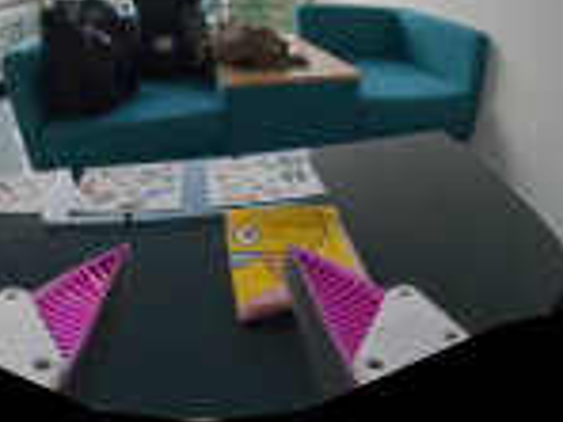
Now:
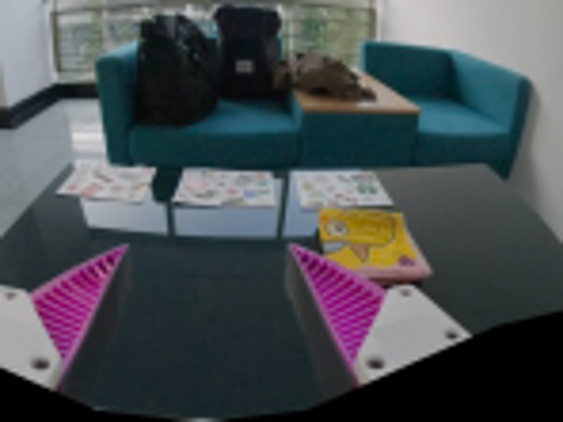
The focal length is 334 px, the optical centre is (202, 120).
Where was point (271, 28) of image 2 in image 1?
[191, 0]
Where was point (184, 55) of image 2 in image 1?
[89, 40]
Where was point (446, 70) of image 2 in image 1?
[391, 28]
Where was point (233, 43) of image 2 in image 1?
[150, 20]
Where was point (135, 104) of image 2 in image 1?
[47, 99]
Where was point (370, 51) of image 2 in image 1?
[305, 14]
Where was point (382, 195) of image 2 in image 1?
[312, 182]
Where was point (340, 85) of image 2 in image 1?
[266, 54]
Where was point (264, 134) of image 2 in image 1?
[184, 117]
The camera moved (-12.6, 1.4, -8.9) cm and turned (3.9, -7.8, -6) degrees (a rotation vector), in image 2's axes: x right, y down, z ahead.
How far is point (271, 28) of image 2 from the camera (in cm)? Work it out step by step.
Same point in image 1: (191, 0)
Lens distortion: too large to triangulate
Depth by eye ~ 148.0 cm
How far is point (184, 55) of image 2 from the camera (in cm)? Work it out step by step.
Same point in image 1: (89, 40)
Lens distortion: too large to triangulate
Depth by eye ~ 111.5 cm
